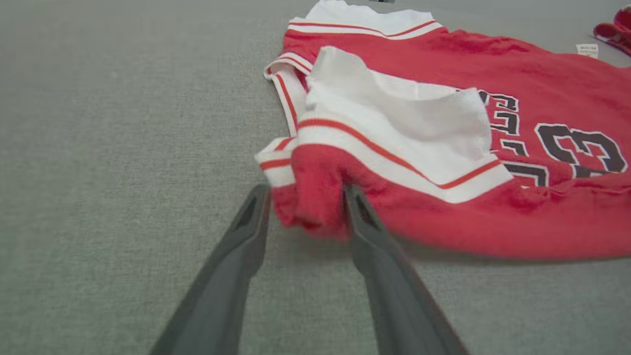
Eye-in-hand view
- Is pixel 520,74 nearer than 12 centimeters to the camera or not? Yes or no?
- No.
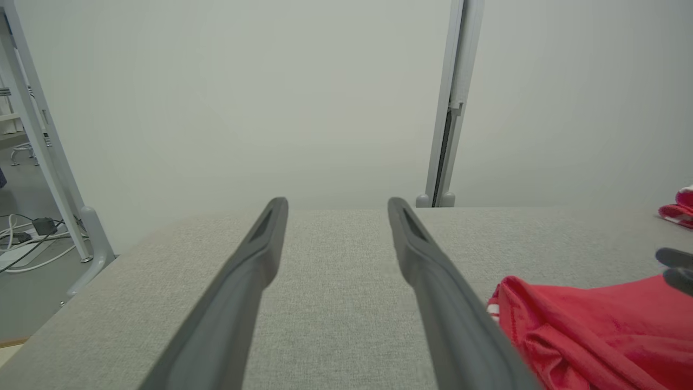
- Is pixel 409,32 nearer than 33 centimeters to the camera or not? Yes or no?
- No.
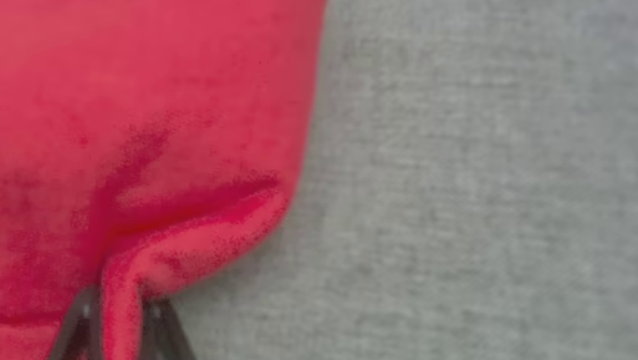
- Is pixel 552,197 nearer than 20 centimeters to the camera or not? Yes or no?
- Yes.
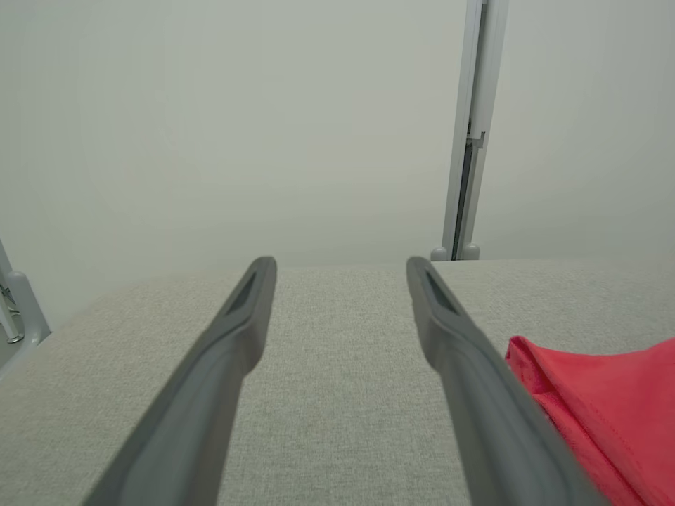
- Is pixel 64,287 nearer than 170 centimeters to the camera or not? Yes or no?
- Yes.
